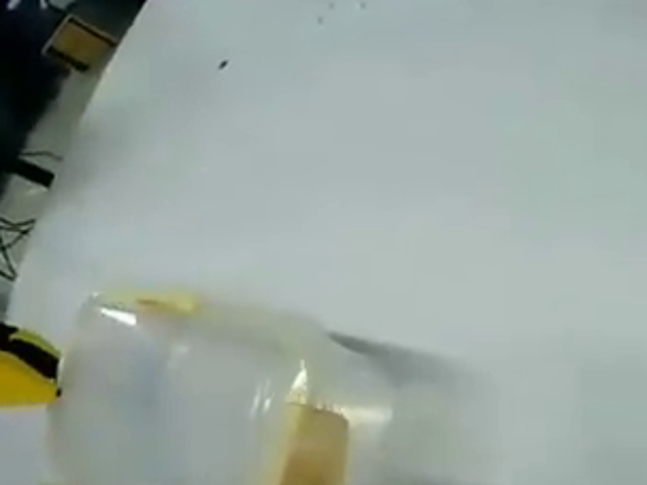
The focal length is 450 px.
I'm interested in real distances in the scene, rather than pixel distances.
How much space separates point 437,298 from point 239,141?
21.0 cm

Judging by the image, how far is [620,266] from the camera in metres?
0.14

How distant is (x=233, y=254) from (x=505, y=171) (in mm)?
172

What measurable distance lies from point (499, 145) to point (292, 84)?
17.7cm

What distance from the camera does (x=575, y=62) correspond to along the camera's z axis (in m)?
0.18

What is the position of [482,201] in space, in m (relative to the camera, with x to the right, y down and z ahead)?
(0.070, -0.020, 0.191)

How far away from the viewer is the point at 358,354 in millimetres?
197

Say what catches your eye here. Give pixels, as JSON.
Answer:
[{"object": "container", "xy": [196, 420]}, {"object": "yellow latch", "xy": [292, 473]}]

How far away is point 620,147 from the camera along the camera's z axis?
158 millimetres

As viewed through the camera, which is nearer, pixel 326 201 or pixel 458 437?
pixel 458 437

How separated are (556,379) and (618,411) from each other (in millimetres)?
27

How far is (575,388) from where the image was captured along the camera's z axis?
0.445ft

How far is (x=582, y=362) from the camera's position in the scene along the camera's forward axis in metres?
0.14

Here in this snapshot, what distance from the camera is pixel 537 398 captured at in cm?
14.3

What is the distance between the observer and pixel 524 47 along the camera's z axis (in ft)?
0.68

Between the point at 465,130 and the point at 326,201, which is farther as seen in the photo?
the point at 326,201

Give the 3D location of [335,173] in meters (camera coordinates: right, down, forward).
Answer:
(0.007, -0.039, 0.254)

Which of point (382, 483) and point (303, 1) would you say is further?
point (303, 1)
